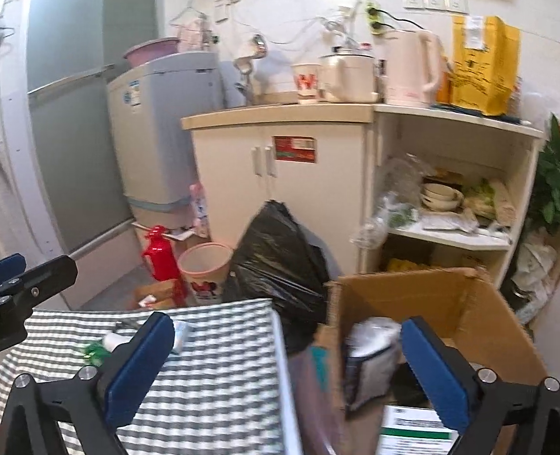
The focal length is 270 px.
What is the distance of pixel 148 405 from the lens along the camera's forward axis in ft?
0.91

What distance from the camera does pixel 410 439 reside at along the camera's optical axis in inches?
6.95

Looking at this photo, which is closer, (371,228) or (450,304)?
(450,304)

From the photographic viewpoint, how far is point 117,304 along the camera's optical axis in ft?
3.99

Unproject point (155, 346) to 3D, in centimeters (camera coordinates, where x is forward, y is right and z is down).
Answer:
(8.8, -4.7, 4.4)

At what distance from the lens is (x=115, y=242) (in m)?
1.36

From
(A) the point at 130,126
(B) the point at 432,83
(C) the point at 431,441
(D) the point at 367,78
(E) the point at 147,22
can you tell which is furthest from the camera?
(E) the point at 147,22

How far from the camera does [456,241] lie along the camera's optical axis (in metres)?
0.68

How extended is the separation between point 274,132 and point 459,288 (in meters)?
0.69

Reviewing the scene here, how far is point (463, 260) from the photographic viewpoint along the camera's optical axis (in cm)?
98.8

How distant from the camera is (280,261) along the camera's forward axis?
2.815ft

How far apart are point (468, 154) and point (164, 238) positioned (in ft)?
4.49

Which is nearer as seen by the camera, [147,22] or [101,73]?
[101,73]

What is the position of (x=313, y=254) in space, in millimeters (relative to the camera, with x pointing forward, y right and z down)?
(826, 100, 80)

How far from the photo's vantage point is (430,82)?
604mm

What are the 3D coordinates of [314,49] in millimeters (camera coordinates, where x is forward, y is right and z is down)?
(1005, 145, -774)

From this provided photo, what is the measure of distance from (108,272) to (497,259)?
1.86 m

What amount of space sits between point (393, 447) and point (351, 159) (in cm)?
69.2

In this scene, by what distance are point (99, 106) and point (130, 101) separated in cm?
35.8

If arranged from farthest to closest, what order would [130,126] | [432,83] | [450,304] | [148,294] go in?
[130,126], [148,294], [432,83], [450,304]

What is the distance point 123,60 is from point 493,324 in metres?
1.82

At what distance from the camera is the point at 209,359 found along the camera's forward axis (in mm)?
353

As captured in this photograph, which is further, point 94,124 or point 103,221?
point 103,221
